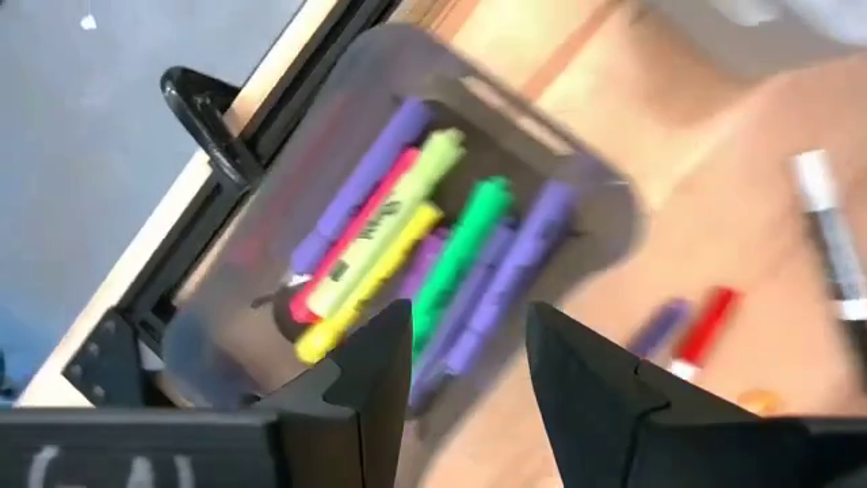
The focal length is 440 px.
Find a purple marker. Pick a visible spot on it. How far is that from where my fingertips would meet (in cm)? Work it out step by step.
Where the fingertips would meet: at (477, 325), depth ≈ 11.0 cm
Purple marker: at (411, 119), depth ≈ 23.2 cm
Forward = object depth − fingertip depth = 23.2 − 11.0 = 12.2 cm
Right of the fingertips ≈ -2.4 cm
Down from the fingertips ≈ -8.7 cm
Distance = √(forward² + right² + down²) = √(12.2² + (-2.4)² + (-8.7)²) = 15.2 cm
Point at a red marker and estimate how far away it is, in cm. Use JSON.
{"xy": [691, 351], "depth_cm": 23.4}
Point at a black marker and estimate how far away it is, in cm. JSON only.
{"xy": [829, 229], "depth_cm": 21.8}
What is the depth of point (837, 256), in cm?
21.9
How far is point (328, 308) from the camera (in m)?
0.23
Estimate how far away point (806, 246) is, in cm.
22.3
